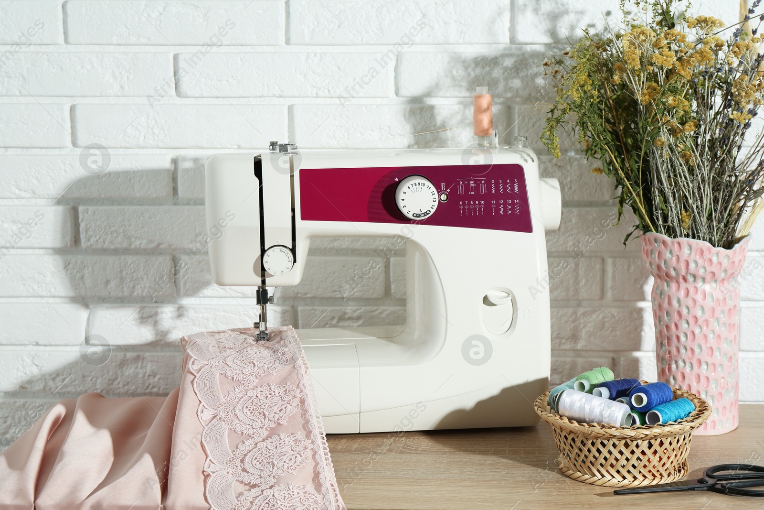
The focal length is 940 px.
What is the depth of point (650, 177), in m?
1.019
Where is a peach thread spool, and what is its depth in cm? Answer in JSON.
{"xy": [483, 116], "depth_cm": 106.5}
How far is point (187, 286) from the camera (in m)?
1.193
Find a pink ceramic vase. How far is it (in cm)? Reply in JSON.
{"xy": [697, 321], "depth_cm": 99.3}
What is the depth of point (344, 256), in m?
1.181
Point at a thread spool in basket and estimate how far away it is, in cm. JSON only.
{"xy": [591, 408], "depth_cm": 89.9}
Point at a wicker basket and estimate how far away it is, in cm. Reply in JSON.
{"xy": [623, 447], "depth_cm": 87.9}
